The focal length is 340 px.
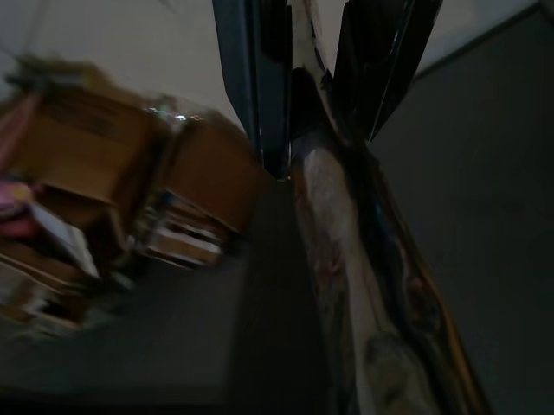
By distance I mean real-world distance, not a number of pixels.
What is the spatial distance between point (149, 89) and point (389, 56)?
3.412 ft

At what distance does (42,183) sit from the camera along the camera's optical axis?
84.5 cm

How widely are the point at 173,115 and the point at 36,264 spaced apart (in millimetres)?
558

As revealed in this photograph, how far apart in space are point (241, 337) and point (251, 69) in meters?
0.859

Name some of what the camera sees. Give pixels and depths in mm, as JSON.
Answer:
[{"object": "pole", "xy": [325, 199], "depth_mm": 62}]

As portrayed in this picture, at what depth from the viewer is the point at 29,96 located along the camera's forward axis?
884 millimetres

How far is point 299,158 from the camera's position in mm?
71

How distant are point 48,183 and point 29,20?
0.414m

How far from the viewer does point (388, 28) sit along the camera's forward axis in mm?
66

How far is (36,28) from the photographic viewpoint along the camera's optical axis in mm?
868

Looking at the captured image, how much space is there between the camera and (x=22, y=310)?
3.153 feet

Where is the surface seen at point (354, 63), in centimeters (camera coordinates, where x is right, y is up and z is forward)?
(1.6, 3.1, 7.1)

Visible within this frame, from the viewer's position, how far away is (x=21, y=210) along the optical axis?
0.958 metres

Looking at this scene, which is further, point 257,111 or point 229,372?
point 229,372

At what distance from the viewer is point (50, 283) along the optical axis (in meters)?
0.936

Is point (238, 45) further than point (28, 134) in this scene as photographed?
No

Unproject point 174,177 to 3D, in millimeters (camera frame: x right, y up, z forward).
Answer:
(-268, 97, 904)
